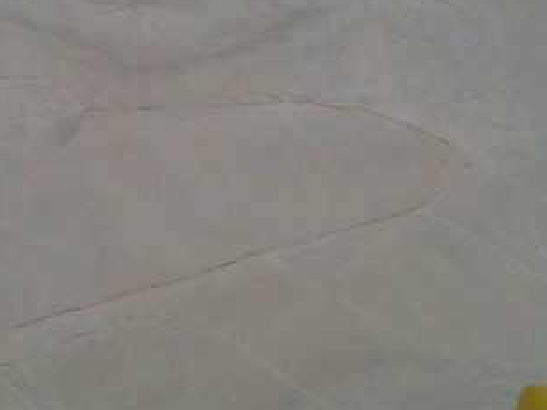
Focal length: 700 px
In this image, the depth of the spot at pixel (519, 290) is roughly 0.170 meters.
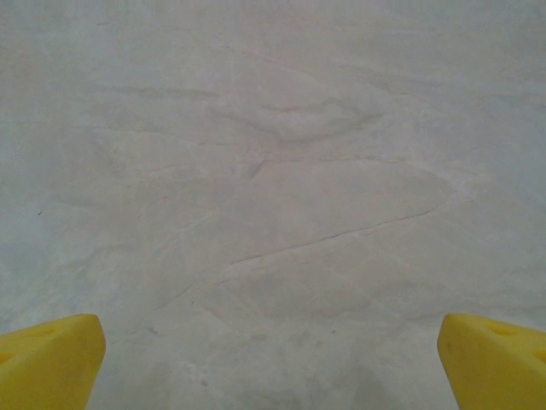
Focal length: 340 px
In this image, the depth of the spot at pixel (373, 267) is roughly 0.144 meters.
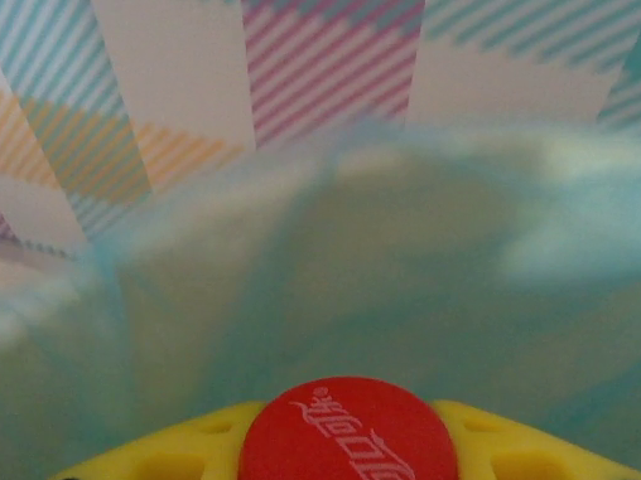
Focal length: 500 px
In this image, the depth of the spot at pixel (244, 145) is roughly 0.307 meters.
